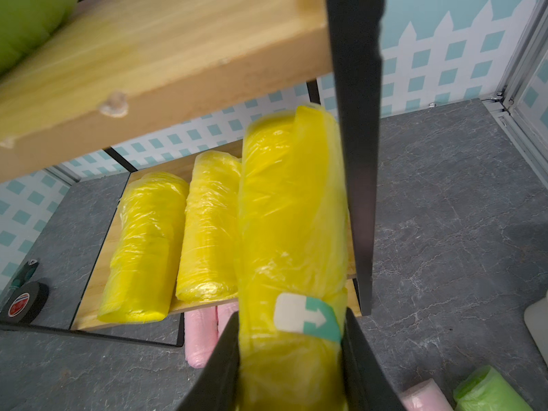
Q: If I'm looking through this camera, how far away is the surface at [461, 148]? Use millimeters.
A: 409
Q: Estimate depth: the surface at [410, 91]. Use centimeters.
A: 48.1
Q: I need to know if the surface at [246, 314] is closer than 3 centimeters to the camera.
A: no
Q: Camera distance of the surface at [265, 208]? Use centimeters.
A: 10.0
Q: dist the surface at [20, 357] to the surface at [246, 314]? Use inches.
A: 25.6
